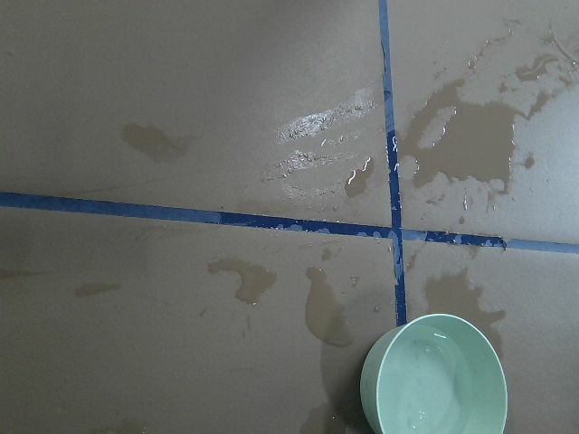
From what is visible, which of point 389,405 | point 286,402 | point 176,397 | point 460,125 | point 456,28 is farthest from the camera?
point 456,28

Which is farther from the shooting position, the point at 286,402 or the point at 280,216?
the point at 280,216

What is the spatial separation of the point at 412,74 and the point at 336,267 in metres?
0.218

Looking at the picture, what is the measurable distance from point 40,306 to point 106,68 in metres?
0.181

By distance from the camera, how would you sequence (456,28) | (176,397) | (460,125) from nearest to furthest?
1. (176,397)
2. (460,125)
3. (456,28)

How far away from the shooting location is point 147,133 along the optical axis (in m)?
0.323

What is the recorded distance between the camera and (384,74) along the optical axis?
0.414 meters

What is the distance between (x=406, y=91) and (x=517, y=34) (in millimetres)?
195

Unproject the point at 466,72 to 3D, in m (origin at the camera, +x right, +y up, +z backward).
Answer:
(0.190, 0.158, -0.454)

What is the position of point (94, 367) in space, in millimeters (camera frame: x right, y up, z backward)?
(-129, -98, -278)

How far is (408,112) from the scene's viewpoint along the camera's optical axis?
41.5cm

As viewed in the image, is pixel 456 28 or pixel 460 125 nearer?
pixel 460 125

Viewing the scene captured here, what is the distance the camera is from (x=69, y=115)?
12.05 inches

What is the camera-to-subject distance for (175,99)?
336 mm

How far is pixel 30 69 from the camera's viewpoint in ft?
0.996

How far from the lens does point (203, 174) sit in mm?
331

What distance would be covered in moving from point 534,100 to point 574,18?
166 millimetres

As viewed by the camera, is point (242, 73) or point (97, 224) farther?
point (242, 73)

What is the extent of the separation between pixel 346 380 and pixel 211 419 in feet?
0.358

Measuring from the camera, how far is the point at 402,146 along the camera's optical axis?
0.403 meters

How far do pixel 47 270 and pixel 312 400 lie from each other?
0.212m

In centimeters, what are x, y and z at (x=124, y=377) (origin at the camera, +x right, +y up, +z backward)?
(-11.1, -10.6, -28.3)

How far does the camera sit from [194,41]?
352 millimetres
